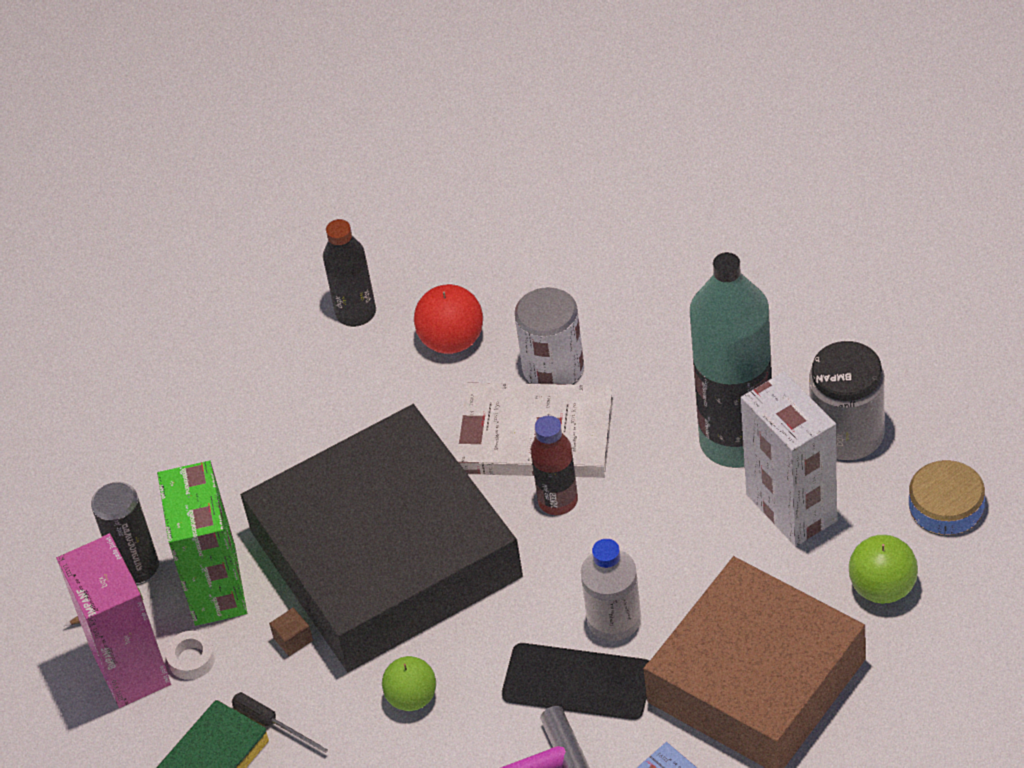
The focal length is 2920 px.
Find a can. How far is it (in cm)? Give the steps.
Location: (946, 497)
Edges: (909, 497), (984, 497)
Span in pixels = 984 − 909 = 75 px
True span ≈ 8.3 cm
Depth = focal length × true span / span in pixels = 2920 × 8.3 / 75 = 323.1 cm
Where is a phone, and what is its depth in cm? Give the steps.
Location: (576, 681)
Edges: (507, 671), (645, 690)
Span in pixels = √((645 − 507)² + (690 − 671)²) = 139 px
True span ≈ 15.4 cm
Depth = focal length × true span / span in pixels = 2920 × 15.4 / 139 = 323.5 cm
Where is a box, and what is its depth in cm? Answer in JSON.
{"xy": [790, 458], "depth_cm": 316.7}
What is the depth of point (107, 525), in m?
3.255
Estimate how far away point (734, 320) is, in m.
3.179
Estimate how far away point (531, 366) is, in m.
3.439
